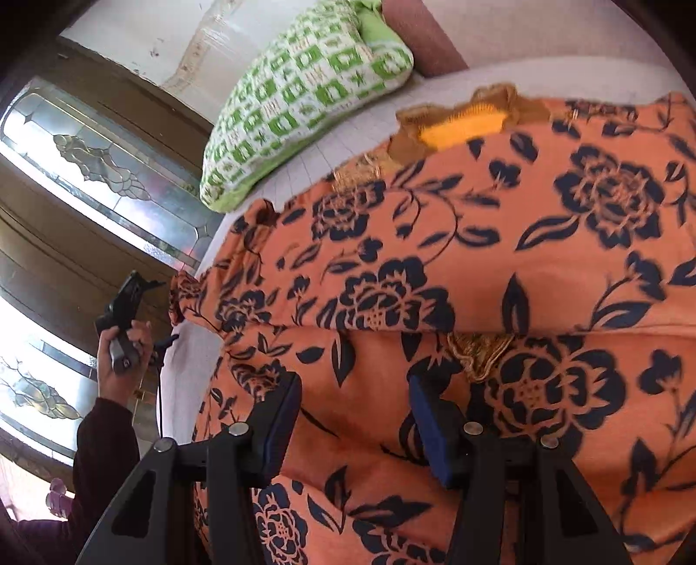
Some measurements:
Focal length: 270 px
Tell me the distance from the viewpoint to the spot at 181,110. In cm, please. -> I'd estimate 70.7cm.
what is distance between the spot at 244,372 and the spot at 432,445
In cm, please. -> roughly 14.6cm
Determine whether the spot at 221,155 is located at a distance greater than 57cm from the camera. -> no
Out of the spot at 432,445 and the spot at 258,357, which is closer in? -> The spot at 432,445, by the look of it.
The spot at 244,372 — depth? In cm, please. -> It's about 17.8cm away.
